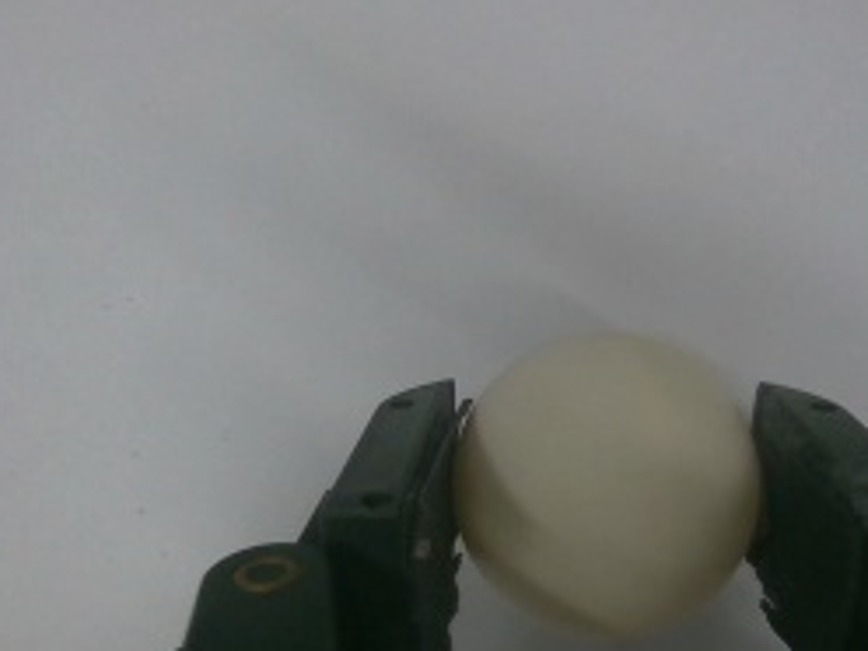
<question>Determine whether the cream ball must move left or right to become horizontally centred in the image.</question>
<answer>left</answer>
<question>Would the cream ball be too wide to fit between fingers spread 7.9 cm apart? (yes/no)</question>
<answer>no</answer>
